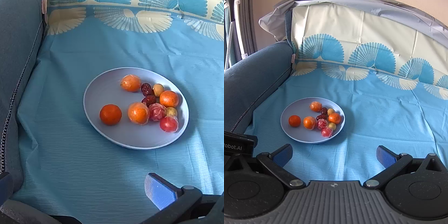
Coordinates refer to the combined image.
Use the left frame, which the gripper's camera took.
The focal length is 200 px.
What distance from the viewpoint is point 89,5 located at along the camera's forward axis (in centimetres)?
60.7

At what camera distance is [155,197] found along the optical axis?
0.396 ft

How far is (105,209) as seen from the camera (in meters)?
0.264

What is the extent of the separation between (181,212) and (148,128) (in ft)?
0.923

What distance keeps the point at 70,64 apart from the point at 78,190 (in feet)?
0.974

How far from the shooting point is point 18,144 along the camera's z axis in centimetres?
30.1

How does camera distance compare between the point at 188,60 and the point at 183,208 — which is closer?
the point at 183,208

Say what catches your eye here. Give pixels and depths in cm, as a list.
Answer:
- bare orange (110, 114): 34.3 cm
- pale blue plate (102, 85): 39.8 cm

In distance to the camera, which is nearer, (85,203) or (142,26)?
(85,203)

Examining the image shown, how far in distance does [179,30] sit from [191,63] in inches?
6.89

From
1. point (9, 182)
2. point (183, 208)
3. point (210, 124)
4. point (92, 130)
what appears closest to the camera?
point (183, 208)

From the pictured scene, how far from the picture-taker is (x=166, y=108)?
0.372 metres

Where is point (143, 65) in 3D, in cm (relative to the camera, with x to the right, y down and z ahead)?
(7.7, -11.2, 47.8)

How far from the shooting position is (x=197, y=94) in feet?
1.394

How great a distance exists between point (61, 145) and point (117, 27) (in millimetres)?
430

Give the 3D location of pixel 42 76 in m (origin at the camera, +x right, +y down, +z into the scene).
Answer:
(-0.152, -0.081, 0.428)

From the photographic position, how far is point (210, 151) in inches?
13.13

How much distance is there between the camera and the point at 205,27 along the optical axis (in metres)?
0.626
